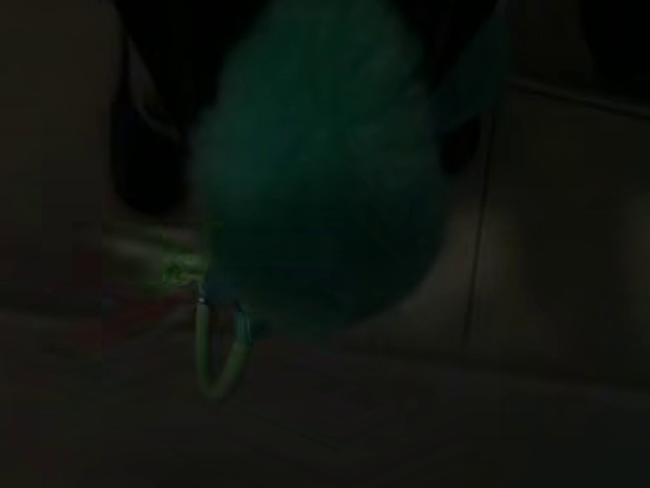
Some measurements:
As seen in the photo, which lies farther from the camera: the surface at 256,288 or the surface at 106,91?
surface at 106,91
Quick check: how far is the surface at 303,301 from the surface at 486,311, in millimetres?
692
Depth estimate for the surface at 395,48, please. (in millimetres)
71
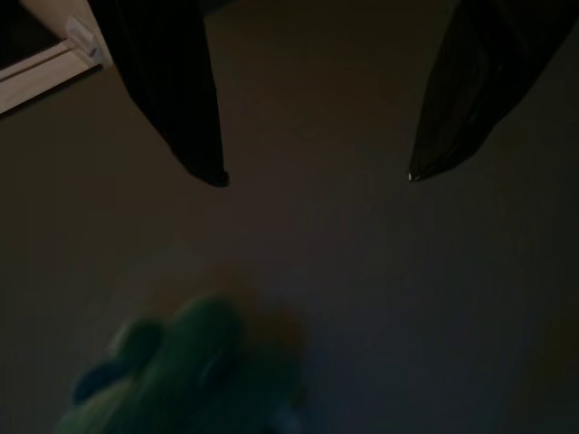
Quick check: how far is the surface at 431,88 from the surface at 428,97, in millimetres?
3
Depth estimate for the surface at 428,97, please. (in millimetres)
96
